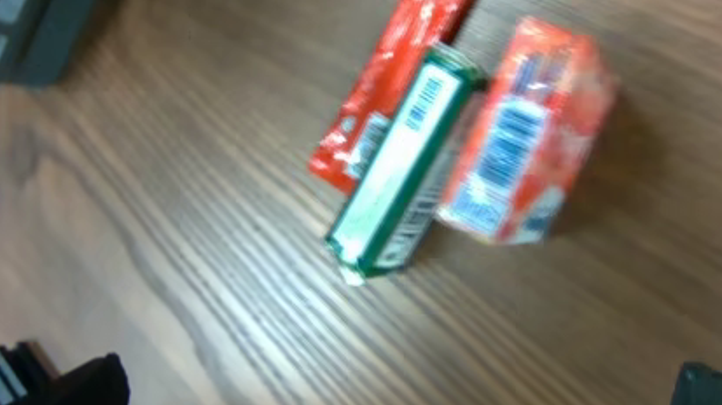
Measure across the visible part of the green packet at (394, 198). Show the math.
Actual size ≈ 10.3 cm
Opposite edges: (349, 282), (470, 61)
Apparent size = √((470 − 349)² + (282 − 61)²) = 252 px
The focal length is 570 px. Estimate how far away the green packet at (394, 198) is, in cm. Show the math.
Distance = focal length × actual size ÷ apparent size = 570 × 10.3 ÷ 252 = 23.3 cm
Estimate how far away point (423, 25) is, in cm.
25.0
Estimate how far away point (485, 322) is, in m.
0.240
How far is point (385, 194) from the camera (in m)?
0.228
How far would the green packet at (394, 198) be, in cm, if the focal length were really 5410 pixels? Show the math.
Distance = focal length × actual size ÷ apparent size = 5410 × 10.3 ÷ 252 = 221.1 cm
